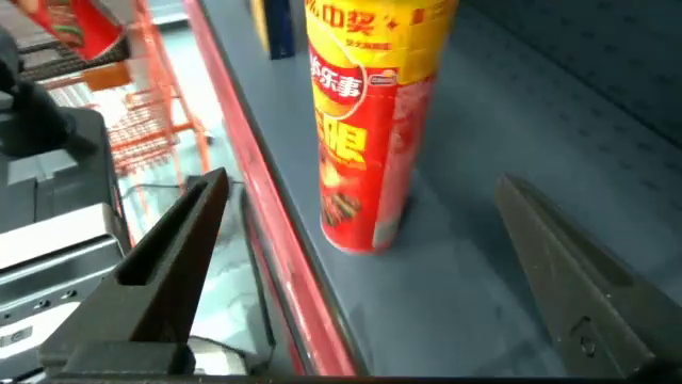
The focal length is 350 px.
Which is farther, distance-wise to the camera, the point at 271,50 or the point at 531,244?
the point at 271,50

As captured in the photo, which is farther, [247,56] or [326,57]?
[247,56]

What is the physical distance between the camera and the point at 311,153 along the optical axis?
1.190 ft

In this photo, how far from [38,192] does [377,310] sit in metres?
0.452

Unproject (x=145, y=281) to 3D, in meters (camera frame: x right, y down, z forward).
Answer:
(-0.047, 0.022, 0.084)

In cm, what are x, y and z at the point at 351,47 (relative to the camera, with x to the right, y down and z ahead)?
(0.4, -6.0, 14.9)

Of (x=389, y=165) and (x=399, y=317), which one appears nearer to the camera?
(x=389, y=165)

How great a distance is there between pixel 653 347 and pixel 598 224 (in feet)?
1.028

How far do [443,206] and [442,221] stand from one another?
0.017 meters

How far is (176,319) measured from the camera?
0.277 ft

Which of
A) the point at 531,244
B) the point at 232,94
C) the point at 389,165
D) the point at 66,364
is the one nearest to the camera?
the point at 66,364

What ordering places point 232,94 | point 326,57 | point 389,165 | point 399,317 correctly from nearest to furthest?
point 326,57
point 389,165
point 399,317
point 232,94

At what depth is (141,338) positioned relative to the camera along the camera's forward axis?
0.224 feet

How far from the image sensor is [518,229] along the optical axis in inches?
4.32

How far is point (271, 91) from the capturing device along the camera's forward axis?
1.397 ft

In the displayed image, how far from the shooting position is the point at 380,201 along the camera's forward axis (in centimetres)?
23.6

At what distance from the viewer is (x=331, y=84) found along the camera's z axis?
170 millimetres

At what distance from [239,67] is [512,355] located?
429mm

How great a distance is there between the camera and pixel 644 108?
0.333m

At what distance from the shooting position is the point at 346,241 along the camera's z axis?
0.939ft

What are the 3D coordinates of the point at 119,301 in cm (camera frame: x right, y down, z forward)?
(-4.6, 2.3, 7.3)

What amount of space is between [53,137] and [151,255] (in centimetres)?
51.5

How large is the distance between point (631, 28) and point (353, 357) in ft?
1.203
